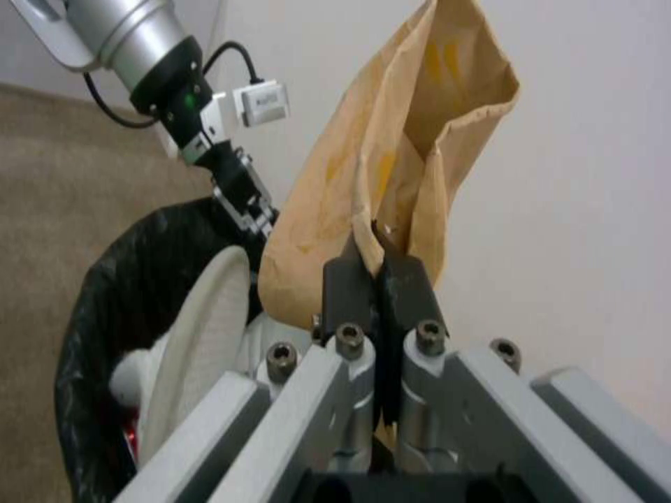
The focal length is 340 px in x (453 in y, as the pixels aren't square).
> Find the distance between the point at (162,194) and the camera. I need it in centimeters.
89.7 cm.
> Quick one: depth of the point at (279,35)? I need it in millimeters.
842 mm.
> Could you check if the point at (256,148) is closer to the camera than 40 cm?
No.
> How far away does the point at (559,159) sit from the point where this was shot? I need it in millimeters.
496 mm.
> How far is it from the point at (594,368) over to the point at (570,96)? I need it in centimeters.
29.5 cm.
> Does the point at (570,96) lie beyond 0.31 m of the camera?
Yes.
